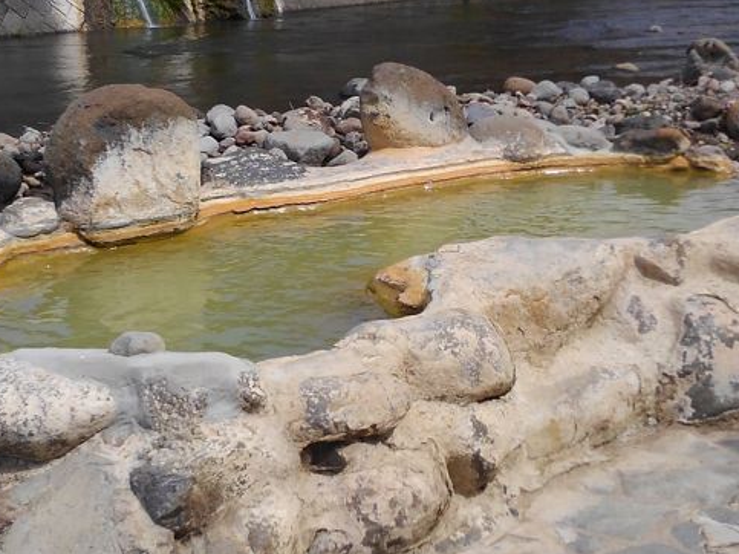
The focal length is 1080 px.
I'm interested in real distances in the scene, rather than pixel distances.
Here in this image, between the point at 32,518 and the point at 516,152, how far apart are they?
5.65m

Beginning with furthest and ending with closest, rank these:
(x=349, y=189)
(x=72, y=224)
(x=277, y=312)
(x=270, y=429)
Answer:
(x=349, y=189) > (x=72, y=224) > (x=277, y=312) > (x=270, y=429)

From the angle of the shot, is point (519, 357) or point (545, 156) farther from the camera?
point (545, 156)

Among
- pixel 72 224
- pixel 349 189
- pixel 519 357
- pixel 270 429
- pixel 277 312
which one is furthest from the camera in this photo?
pixel 349 189

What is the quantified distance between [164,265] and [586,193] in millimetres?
3085

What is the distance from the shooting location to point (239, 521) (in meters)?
2.97

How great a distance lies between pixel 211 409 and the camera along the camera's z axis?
10.3 feet

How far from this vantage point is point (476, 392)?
3585mm

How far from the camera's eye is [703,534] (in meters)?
3.31

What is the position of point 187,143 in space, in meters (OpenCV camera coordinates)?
(-1.10, -0.81, 6.51)

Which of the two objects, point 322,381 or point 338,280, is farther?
point 338,280

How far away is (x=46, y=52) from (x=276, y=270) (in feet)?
38.0

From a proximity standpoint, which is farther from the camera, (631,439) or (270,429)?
(631,439)

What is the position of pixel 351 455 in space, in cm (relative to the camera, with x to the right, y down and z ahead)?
(-6, 54, 328)

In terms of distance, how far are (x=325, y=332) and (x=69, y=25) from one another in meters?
15.4

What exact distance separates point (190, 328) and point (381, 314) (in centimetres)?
85

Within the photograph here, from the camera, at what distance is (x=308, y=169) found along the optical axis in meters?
7.38

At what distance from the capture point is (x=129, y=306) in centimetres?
506

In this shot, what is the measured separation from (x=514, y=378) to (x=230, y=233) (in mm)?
3056

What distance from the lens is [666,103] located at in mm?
11085

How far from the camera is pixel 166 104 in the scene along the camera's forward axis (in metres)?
6.38

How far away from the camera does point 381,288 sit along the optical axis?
16.4ft

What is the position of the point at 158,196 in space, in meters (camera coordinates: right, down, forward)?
(-1.25, -0.47, 6.34)
